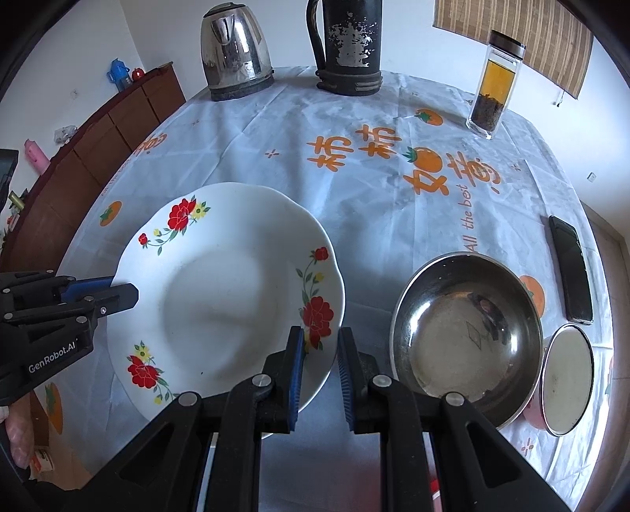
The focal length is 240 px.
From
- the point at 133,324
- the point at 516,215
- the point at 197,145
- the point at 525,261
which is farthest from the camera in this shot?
the point at 197,145

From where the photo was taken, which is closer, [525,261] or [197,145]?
[525,261]

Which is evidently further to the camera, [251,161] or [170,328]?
[251,161]

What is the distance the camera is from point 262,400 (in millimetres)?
71

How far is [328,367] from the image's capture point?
11.7 centimetres

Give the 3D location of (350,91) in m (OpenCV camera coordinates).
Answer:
(0.063, -0.343, 0.364)

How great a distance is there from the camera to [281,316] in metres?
0.151

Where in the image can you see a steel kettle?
(236, 51)

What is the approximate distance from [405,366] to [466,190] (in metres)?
0.239

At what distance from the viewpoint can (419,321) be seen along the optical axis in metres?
0.160

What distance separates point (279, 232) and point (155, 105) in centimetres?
233.8

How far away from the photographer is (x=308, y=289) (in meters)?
0.142

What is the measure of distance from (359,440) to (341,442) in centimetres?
1.4

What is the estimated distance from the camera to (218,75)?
0.369 m

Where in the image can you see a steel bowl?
[465,331]

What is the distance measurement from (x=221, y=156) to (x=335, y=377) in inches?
12.69

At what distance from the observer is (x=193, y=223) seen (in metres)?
0.168

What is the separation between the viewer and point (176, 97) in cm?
155.7

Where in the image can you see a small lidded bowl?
(567, 378)

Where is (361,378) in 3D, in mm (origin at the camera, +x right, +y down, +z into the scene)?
(16, 40, 82)

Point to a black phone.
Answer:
[570, 264]
